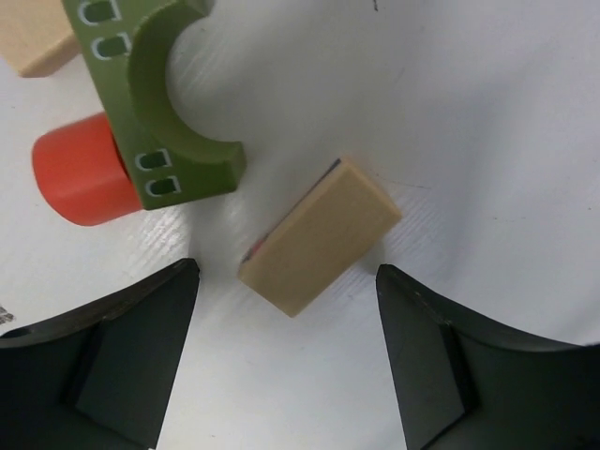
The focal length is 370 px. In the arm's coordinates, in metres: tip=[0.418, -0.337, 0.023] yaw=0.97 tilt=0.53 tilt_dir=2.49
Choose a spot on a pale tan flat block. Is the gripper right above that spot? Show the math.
Pale tan flat block: pixel (319, 234)
Spot straight below the gripper: (284, 269)
Gap right in the picture ~ 0.012 m
Gap up in the picture ~ 0.019 m
Picture right, in the arm's axes = (cos(yaw), sin(yaw)) = (cos(0.97), sin(0.97)) = (0.565, 0.825)
Picture up, in the arm's axes = (-sin(yaw), cos(yaw)) = (-0.825, 0.565)
Move = gap right * picture right + gap up * picture up = 0.012 * (0.565, 0.825) + 0.019 * (-0.825, 0.565) = (-0.009, 0.021) m
Target = tip + move = (0.418, -0.337) + (-0.009, 0.021) = (0.409, -0.316) m
Length of the move = sqrt((-0.009)**2 + 0.021**2) = 0.023 m
Lined up (within 0.02 m)? 0.023 >= 0.02, so no
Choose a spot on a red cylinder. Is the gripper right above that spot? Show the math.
Red cylinder: pixel (80, 169)
Spot straight below the gripper: (284, 269)
Gap right in the picture ~ -0.065 m
Gap up in the picture ~ 0.044 m
Picture right, in the arm's axes = (cos(yaw), sin(yaw)) = (cos(0.97), sin(0.97)) = (0.565, 0.825)
Picture up, in the arm's axes = (-sin(yaw), cos(yaw)) = (-0.825, 0.565)
Move = gap right * picture right + gap up * picture up = -0.065 * (0.565, 0.825) + 0.044 * (-0.825, 0.565) = (-0.073, -0.029) m
Target = tip + move = (0.418, -0.337) + (-0.073, -0.029) = (0.345, -0.366) m
Length of the move = sqrt((-0.073)**2 + (-0.029)**2) = 0.079 m
Lined up (within 0.02 m)? 0.079 >= 0.02, so no
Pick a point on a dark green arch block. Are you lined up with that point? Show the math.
Dark green arch block: pixel (155, 103)
Spot straight below the gripper: (284, 269)
Gap right in the picture ~ -0.039 m
Gap up in the picture ~ 0.064 m
Picture right, in the arm's axes = (cos(yaw), sin(yaw)) = (cos(0.97), sin(0.97)) = (0.565, 0.825)
Picture up, in the arm's axes = (-sin(yaw), cos(yaw)) = (-0.825, 0.565)
Move = gap right * picture right + gap up * picture up = -0.039 * (0.565, 0.825) + 0.064 * (-0.825, 0.565) = (-0.075, 0.004) m
Target = tip + move = (0.418, -0.337) + (-0.075, 0.004) = (0.343, -0.333) m
Length of the move = sqrt((-0.075)**2 + 0.004**2) = 0.075 m
Lined up (within 0.02 m)? 0.075 >= 0.02, so no
